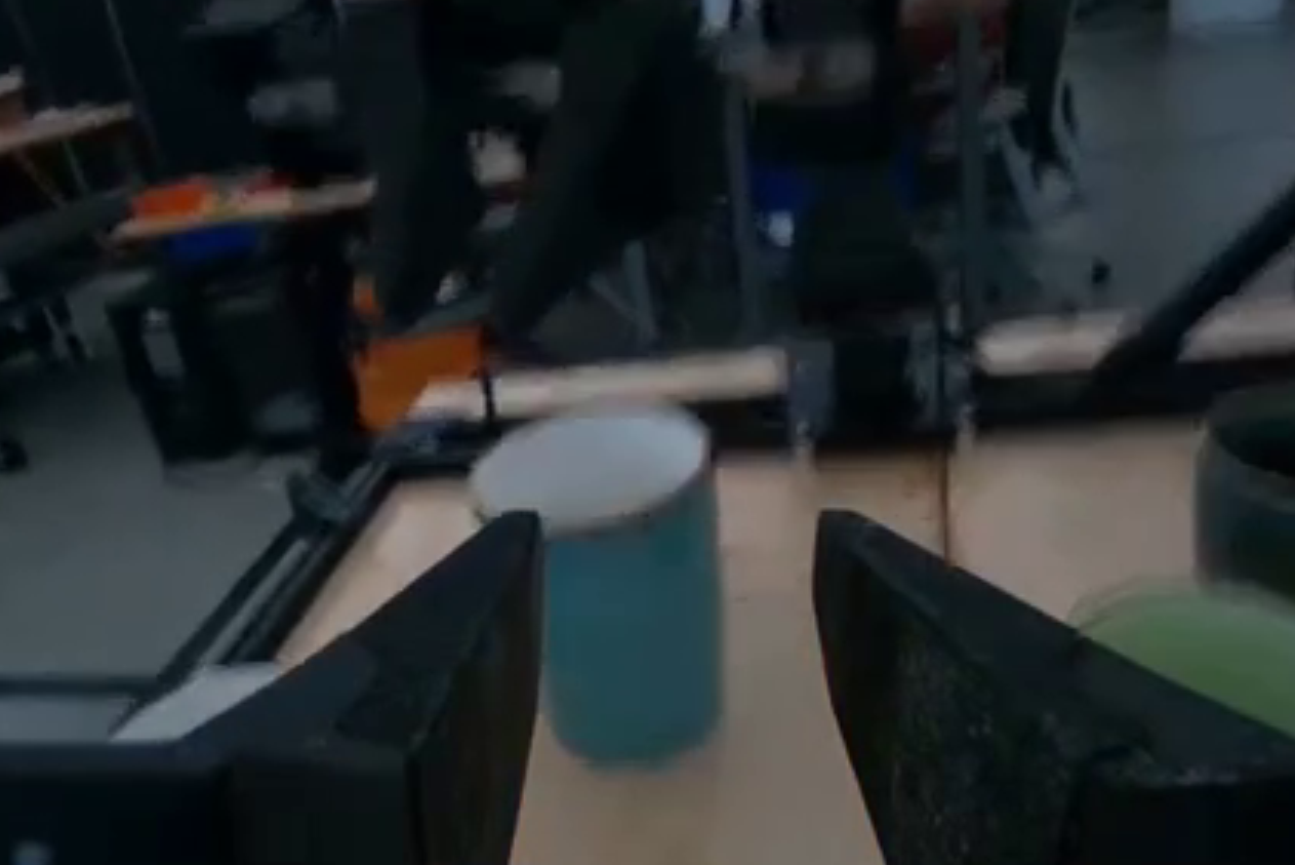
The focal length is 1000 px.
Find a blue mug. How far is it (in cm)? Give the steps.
Position in the image: (604, 469)
Endpoints: (587, 410), (614, 760)
Size in the image = sqrt((614 - 587)^2 + (760 - 410)^2) = 351 px
Real size: about 13.9 cm
Depth = focal length * real size / size in the image = 1000 * 13.9 / 351 = 39.6 cm
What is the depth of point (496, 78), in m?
0.259
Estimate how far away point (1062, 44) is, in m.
2.321
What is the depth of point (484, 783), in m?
0.075
